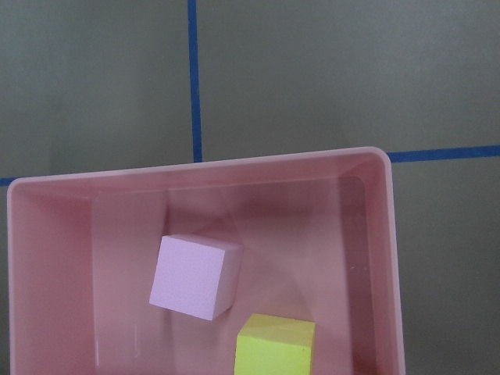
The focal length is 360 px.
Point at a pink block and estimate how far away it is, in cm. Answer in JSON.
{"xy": [197, 273], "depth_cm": 31.4}
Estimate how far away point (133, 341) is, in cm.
39.5
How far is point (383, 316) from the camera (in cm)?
29.4
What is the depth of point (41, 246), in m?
0.350
